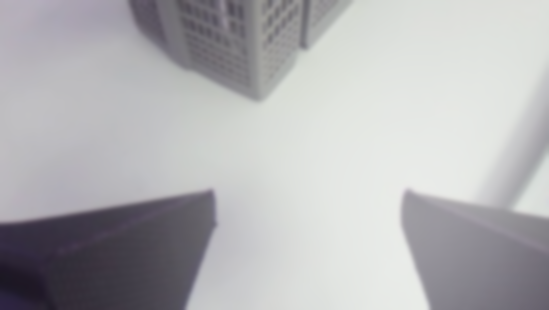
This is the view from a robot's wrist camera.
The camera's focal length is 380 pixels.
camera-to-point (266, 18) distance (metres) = 0.207
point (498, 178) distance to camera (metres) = 0.240
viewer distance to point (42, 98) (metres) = 0.275
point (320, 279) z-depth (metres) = 0.215
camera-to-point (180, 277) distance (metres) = 0.093
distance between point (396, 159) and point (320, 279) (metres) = 0.098
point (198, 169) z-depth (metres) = 0.248
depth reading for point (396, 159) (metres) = 0.249
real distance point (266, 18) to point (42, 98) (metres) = 0.210
